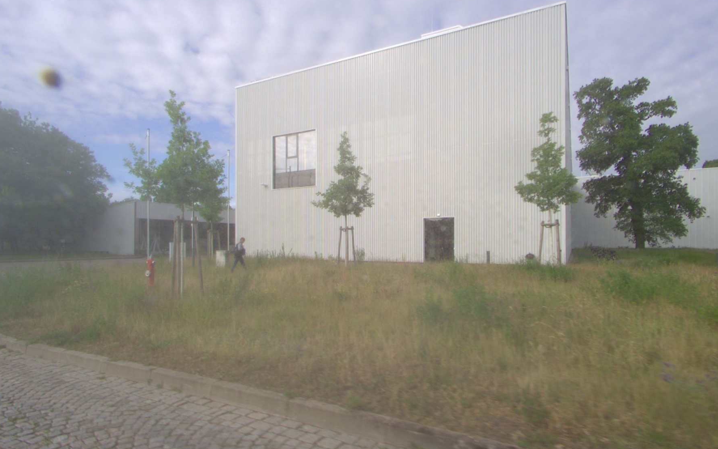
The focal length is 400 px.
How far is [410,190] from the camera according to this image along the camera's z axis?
26783mm

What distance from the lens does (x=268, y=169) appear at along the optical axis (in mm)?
32769

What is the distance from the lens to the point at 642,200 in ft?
173

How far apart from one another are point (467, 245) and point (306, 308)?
18253 millimetres

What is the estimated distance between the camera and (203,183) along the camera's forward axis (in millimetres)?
10119

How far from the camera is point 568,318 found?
19.6 ft

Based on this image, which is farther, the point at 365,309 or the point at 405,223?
the point at 405,223

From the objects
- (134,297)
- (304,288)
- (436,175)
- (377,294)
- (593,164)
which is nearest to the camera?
(134,297)

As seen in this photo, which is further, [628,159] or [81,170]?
[628,159]

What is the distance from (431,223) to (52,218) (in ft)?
116

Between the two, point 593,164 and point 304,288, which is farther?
point 593,164

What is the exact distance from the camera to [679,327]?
615 cm

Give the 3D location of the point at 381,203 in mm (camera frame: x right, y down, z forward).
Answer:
(1547, -1414, 27788)

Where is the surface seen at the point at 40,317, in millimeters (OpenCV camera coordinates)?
(-6329, 1781, 7736)

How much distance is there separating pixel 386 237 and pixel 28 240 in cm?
4267

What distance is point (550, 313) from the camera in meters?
6.79

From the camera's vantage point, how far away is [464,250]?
982 inches

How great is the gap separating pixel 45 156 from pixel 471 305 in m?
45.6

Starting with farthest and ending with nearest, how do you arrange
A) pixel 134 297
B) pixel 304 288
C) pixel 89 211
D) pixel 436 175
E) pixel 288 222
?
pixel 89 211
pixel 288 222
pixel 436 175
pixel 304 288
pixel 134 297

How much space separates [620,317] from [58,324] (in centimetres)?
962

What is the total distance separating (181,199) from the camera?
10861 mm

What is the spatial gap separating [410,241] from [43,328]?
21.7 m

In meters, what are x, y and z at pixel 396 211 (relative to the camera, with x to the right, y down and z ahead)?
(2.53, -0.80, 27.22)
